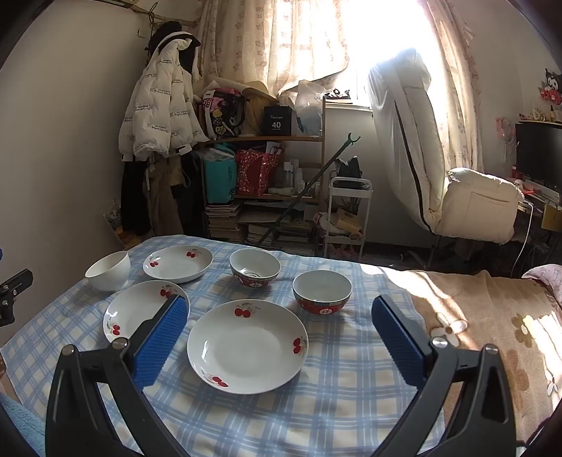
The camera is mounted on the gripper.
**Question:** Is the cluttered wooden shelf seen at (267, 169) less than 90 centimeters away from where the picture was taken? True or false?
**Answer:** false

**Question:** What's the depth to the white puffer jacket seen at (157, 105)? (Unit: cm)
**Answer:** 79.0 centimeters

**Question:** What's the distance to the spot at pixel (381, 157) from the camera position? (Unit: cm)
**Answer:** 120.3 centimeters

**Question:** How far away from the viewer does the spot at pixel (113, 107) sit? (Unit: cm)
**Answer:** 94.0 centimeters

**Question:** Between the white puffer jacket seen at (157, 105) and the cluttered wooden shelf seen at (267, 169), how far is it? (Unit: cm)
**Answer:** 67.6 centimeters

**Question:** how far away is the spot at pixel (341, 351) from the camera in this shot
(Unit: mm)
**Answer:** 300 millimeters

